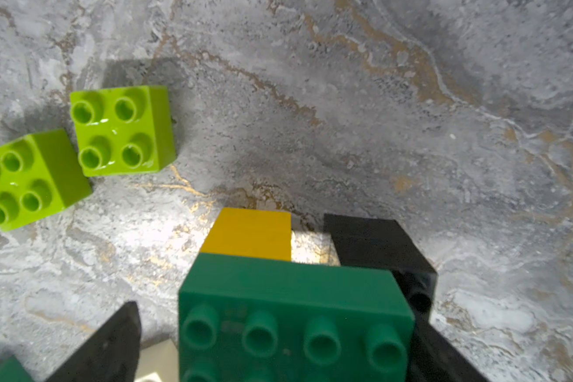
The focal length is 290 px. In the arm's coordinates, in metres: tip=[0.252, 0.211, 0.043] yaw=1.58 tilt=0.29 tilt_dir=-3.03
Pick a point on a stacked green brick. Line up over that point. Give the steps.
Stacked green brick: at (292, 354)
Going straight down, the gripper lands at: (268, 319)
Offset right in the picture ≈ 0.006 m
Offset up in the picture ≈ 0.008 m (measured in the arm's xy plane; from this camera angle, the point appears below the landing spot)
Picture right, in the arm's axes = (cos(yaw), sin(yaw)) = (cos(1.58), sin(1.58)) = (-0.009, 1.000)
Picture up, in the arm's axes = (-sin(yaw), cos(yaw)) = (-1.000, -0.009)
Move = offset right × picture right + offset up × picture up = 0.006 × (-0.009, 1.000) + 0.008 × (-1.000, -0.009) = (-0.008, 0.006) m
Target = tip + move = (0.252, 0.211) + (-0.008, 0.006) = (0.244, 0.217) m
Length of the move = √((-0.008)² + 0.006²) = 0.010 m
Lined up to begin with (within 0.02 m)? 0.010 < 0.02, so yes
